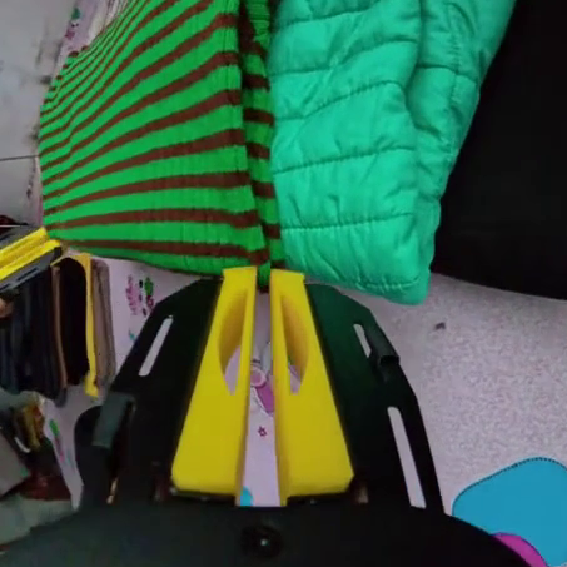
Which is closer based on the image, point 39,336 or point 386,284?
point 386,284

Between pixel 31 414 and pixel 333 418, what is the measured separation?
3.239 metres

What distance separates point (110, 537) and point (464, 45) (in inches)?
8.48

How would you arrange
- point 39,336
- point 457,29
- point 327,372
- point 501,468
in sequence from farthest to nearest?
1. point 39,336
2. point 501,468
3. point 457,29
4. point 327,372

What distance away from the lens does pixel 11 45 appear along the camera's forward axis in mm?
771

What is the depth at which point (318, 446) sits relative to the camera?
6.7 cm

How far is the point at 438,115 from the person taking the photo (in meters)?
0.145

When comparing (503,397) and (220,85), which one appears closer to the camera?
(220,85)

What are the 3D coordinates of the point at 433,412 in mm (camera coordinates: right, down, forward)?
(127, 109, 272)

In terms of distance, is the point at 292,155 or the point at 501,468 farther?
the point at 501,468

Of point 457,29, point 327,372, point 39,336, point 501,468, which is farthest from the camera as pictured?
point 39,336

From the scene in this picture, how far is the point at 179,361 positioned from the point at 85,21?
118.0cm

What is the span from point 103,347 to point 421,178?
0.690 meters

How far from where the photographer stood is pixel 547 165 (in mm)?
147

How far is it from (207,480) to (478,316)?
0.806 ft

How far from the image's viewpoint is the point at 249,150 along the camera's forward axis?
160mm

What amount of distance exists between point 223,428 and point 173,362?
2.2 centimetres

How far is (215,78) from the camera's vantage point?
5.68 inches

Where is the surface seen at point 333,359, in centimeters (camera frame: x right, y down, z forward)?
(1.3, 1.9, 8.7)

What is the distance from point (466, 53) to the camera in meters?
0.137

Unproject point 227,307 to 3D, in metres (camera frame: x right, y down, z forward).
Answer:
(-0.016, 0.007, 0.101)

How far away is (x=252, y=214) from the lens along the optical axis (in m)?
0.155

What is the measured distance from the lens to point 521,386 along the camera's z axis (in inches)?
8.81
